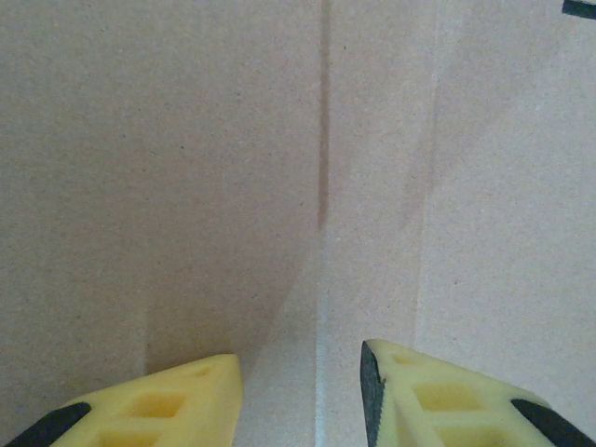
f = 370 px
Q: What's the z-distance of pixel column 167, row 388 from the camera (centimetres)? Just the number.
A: 7.1
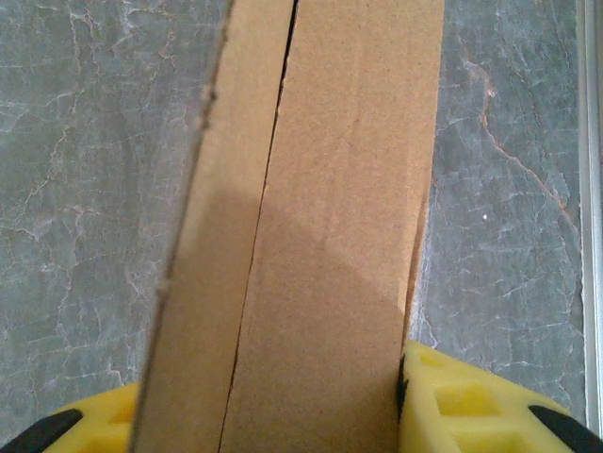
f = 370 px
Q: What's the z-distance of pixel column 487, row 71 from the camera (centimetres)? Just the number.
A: 27.7
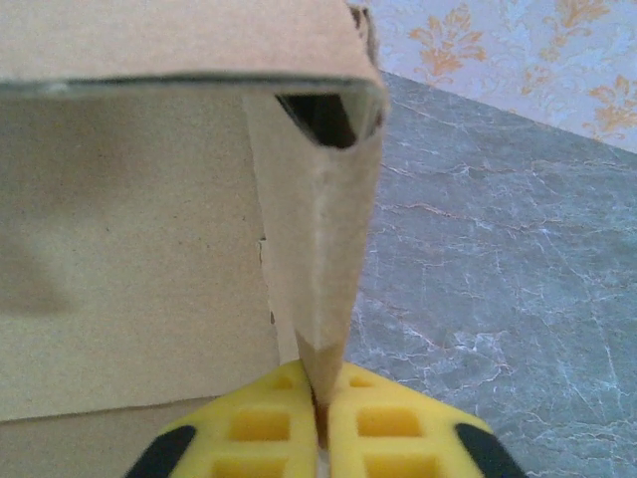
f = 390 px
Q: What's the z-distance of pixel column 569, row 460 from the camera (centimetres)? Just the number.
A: 17.4
